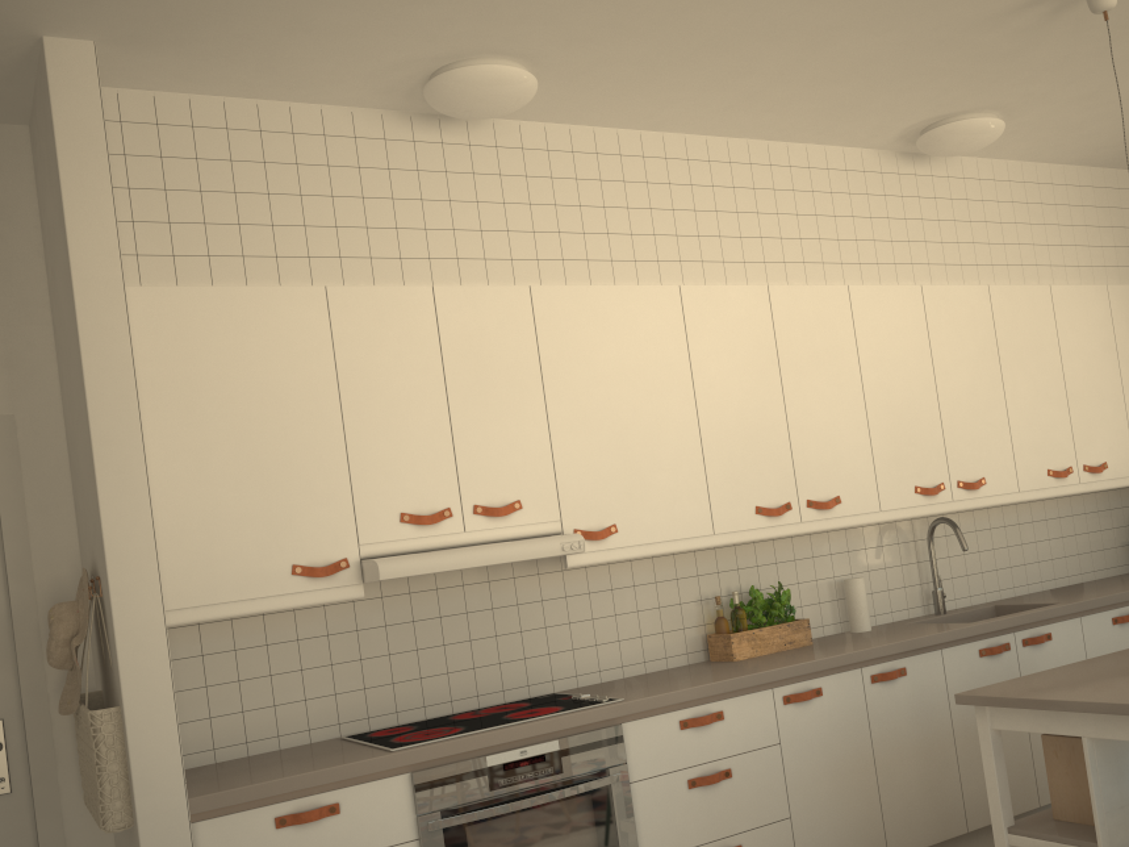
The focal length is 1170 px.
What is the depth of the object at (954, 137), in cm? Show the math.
Edge pixels: (915, 141), (1003, 131)
Actual size ~ 35.5 cm
Size in pixels = sqrt((1003 - 915)**2 + (141 - 131)**2) = 89 px
Distance from the camera = focal length * actual size / size in pixels = 1170 * 35.5 / 89 = 466.7 cm
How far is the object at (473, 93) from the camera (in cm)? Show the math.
Edge pixels: (423, 93), (537, 83)
Actual size ~ 35.3 cm
Size in pixels = sqrt((537 - 423)**2 + (93 - 83)**2) = 114 px
Distance from the camera = focal length * actual size / size in pixels = 1170 * 35.3 / 114 = 362.3 cm
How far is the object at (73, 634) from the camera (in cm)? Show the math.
Edge pixels: (85, 571), (59, 713)
Actual size ~ 38.6 cm
Size in pixels = sqrt((85 - 59)**2 + (713 - 571)**2) = 144 px
Distance from the camera = focal length * actual size / size in pixels = 1170 * 38.6 / 144 = 313.6 cm
